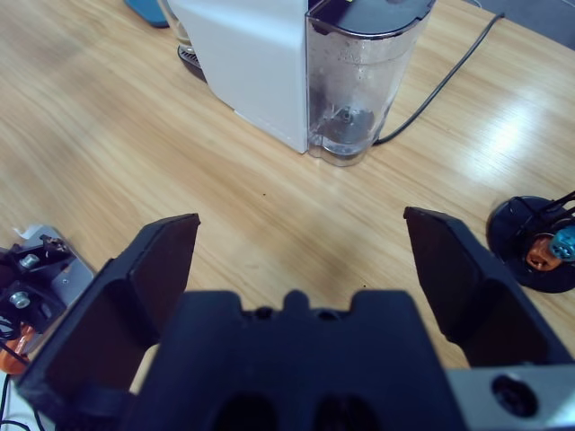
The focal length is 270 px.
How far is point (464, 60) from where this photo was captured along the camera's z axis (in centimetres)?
39.3

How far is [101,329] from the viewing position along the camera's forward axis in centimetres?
6.7

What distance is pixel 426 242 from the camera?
0.103 metres

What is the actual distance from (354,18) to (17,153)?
0.486m

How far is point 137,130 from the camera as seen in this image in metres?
0.377

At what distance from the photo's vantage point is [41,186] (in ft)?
1.156

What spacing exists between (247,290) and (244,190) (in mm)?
124

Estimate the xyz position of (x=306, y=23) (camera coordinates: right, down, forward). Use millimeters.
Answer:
(9, -154, 199)

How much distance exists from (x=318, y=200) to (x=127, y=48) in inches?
16.89

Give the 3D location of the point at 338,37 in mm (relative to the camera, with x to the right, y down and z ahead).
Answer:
(31, -138, 191)

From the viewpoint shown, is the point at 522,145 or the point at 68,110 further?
the point at 68,110

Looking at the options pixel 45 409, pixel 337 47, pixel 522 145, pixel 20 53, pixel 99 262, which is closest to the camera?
pixel 45 409

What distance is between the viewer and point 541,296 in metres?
0.274

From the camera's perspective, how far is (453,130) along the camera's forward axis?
35.3cm

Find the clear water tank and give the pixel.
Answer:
[355, 81]

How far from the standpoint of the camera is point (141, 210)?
13.06 inches

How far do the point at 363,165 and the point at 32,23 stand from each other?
27.83 inches

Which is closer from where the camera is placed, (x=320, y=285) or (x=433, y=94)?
(x=320, y=285)
